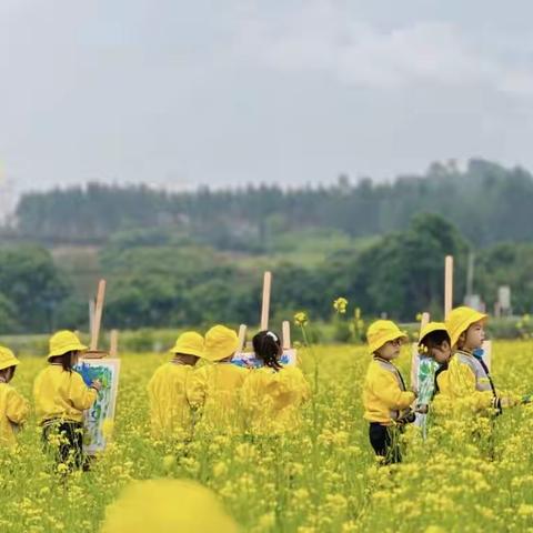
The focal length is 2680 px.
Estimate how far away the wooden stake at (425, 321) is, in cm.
2108.6
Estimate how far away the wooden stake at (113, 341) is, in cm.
2310.9
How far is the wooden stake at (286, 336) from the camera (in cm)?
2292.2
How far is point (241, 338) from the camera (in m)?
22.922
